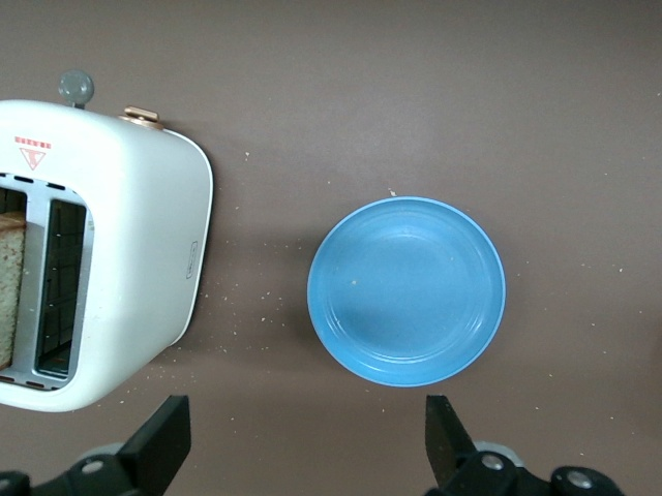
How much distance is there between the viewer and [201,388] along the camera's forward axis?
45.9 centimetres

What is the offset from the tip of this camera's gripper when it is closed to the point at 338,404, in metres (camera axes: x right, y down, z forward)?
(0.015, 0.110, 0.291)

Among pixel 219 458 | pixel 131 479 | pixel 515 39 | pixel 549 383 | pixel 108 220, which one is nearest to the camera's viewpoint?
pixel 131 479

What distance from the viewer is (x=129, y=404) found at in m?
0.466

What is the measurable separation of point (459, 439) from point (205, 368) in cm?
39.2

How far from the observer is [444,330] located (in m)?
0.427

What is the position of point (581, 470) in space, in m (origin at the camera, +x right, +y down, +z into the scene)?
(0.061, 0.054, 0.098)

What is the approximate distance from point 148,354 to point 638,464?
53.9 centimetres

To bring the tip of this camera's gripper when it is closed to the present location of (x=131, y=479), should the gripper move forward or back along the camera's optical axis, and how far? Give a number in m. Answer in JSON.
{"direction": "back", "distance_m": 0.056}

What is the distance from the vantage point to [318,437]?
46.3cm

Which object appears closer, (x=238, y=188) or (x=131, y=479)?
(x=131, y=479)

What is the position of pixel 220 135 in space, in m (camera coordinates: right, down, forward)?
(-0.117, -0.121, 0.412)

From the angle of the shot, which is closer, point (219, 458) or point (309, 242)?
point (309, 242)

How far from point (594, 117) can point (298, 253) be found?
32.7 cm

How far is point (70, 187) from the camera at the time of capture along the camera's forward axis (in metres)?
0.264

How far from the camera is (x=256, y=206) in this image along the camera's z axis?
1.384ft

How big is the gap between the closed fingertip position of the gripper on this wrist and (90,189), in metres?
0.209

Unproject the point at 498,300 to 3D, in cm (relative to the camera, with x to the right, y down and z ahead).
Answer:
(16.5, 4.8, 40.4)

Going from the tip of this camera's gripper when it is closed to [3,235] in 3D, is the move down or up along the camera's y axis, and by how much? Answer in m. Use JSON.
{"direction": "up", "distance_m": 0.074}

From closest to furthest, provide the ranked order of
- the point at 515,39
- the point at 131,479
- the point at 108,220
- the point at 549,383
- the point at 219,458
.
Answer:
the point at 131,479, the point at 108,220, the point at 515,39, the point at 549,383, the point at 219,458

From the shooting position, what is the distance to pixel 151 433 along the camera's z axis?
121 millimetres

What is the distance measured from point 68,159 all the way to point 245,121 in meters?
0.185

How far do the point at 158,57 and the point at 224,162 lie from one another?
0.404ft

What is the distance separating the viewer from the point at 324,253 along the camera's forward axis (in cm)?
40.8

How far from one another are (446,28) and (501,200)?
0.584 ft

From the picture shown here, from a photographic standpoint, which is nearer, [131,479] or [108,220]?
[131,479]

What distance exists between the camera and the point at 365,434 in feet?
1.507
